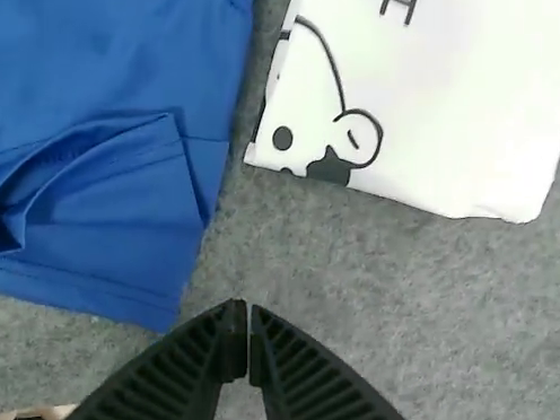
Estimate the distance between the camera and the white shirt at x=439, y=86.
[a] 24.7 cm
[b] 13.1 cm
[a] 24.7 cm
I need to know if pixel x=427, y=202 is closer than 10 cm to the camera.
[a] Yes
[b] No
[b] No
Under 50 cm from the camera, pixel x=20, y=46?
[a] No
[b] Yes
[b] Yes
